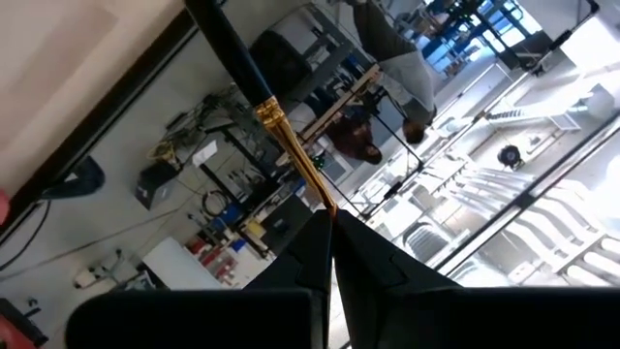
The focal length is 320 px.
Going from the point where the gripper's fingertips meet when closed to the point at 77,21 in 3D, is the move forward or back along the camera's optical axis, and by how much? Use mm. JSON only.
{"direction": "forward", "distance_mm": 129}

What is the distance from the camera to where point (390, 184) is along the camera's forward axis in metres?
4.416

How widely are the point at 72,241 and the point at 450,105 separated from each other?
4.626m

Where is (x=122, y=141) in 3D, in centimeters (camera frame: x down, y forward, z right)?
(-19.3, 199.9, -118.3)

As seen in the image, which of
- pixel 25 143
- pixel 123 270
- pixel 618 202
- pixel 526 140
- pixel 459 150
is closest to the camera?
pixel 25 143

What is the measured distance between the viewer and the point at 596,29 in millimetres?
3471

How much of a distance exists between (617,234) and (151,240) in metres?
4.776

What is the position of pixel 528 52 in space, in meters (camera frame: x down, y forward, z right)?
(-1.485, 3.916, 2.761)

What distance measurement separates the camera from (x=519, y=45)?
12.882 feet

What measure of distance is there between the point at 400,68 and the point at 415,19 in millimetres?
2015

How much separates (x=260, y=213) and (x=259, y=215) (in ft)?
0.059

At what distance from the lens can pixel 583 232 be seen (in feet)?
7.770

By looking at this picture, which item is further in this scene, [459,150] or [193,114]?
[459,150]

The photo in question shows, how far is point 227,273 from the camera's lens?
4406 millimetres

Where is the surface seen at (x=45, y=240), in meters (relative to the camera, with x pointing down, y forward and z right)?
(0.508, 2.280, -1.922)

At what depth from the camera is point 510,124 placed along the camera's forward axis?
4254mm

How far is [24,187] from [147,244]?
4.430m

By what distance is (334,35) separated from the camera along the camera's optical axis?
2.817 m

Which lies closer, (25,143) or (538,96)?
(25,143)

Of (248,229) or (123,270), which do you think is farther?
(123,270)

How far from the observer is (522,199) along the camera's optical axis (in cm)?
250.3

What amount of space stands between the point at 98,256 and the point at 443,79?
4731 mm

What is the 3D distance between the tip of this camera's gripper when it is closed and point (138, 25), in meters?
0.289

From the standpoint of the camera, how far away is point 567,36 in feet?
12.141

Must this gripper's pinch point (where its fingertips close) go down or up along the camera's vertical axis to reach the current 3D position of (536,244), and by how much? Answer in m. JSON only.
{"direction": "down", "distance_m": 0.572}

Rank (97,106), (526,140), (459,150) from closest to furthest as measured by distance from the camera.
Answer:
(97,106), (526,140), (459,150)

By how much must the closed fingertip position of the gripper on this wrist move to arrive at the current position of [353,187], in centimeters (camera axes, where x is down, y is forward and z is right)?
(20.6, 431.3, 61.4)
